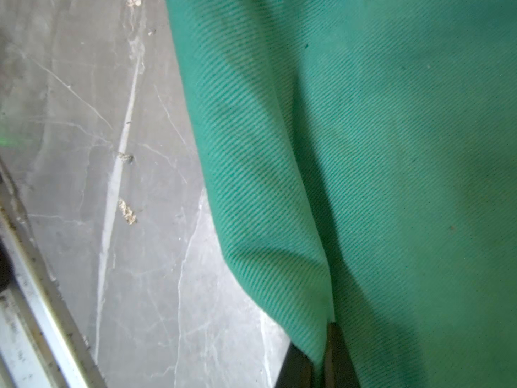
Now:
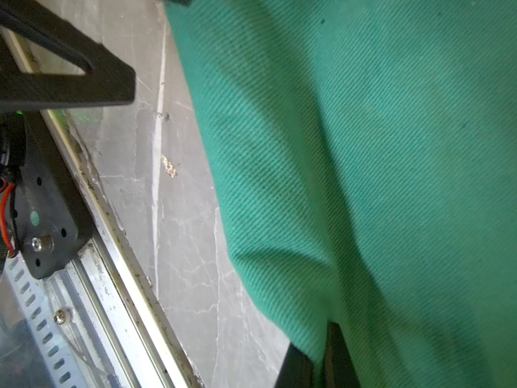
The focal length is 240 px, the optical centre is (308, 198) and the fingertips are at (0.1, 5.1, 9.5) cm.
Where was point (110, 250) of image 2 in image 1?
[32, 304]
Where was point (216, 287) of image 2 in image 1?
[176, 347]
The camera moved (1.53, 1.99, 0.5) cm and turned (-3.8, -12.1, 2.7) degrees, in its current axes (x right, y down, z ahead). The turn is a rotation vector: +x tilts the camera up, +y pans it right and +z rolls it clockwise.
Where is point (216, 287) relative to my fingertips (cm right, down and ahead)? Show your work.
Match in image 1: (176, 347)
Lens distortion: small, but non-square pixels can throw off triangulation
Estimated depth ≈ 14.4 cm
Right of the camera ≈ -5.6 cm
Down from the camera ≈ 5.0 cm
Offset = (right, down, depth) - fingertips = (-5.6, 5.0, 14.4) - (0.1, 5.1, 9.5) = (-5.7, -0.1, 4.9) cm
Between the fingers? no
